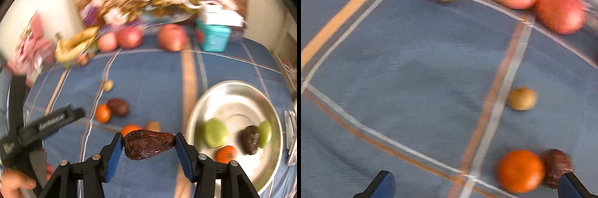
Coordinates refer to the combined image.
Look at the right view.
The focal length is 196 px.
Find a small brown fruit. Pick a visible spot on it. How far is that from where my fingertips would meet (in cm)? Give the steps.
Where the fingertips would meet: at (474, 165), depth ~ 13.1 cm
Small brown fruit: at (522, 99), depth ~ 18.5 cm
Ahead = object depth - fingertip depth = 18.5 - 13.1 = 5.4 cm
Right of the fingertips ~ 4.6 cm
Down from the fingertips ~ -5.0 cm
Total distance = sqrt(ahead**2 + right**2 + down**2) = sqrt(5.4**2 + 4.6**2 + (-5.0)**2) = 8.7 cm
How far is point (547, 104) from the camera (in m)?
0.206
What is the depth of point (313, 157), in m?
0.131
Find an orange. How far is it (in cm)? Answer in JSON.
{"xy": [521, 171], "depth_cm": 14.6}
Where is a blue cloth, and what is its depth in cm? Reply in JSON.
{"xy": [408, 69], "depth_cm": 18.4}
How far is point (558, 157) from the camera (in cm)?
15.2
